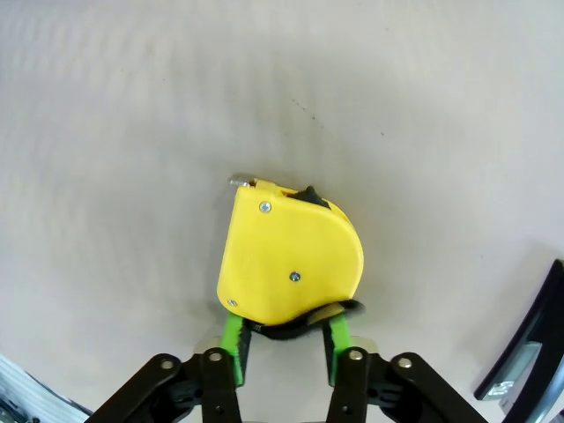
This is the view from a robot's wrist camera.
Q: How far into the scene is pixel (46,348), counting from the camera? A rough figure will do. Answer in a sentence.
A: The estimated depth of pixel (46,348) from the camera is 0.17 meters.
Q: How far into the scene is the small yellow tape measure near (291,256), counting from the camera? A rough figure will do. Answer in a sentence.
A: The estimated depth of the small yellow tape measure near (291,256) from the camera is 0.11 meters.
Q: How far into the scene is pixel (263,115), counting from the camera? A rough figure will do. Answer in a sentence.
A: The estimated depth of pixel (263,115) from the camera is 0.12 meters.
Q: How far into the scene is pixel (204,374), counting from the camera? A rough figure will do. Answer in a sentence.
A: The estimated depth of pixel (204,374) from the camera is 0.09 meters.
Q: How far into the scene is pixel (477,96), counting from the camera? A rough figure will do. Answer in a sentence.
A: The estimated depth of pixel (477,96) from the camera is 0.12 meters.
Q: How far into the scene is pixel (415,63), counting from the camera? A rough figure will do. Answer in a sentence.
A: The estimated depth of pixel (415,63) from the camera is 0.11 meters.
